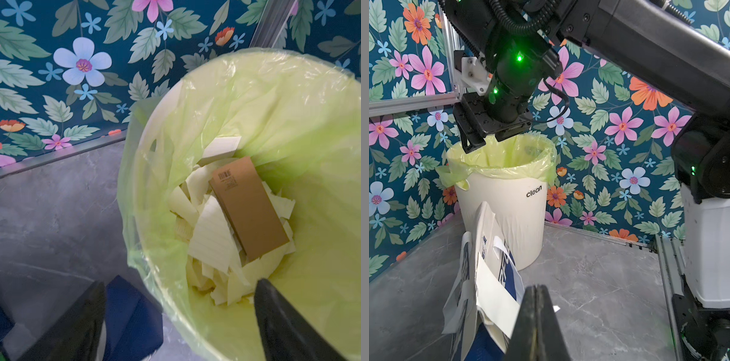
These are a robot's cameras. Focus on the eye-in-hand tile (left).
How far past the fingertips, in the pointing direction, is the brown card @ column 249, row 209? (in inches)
7.6 inches or so.
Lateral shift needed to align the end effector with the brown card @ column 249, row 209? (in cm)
11.0 centimeters right, more or less.
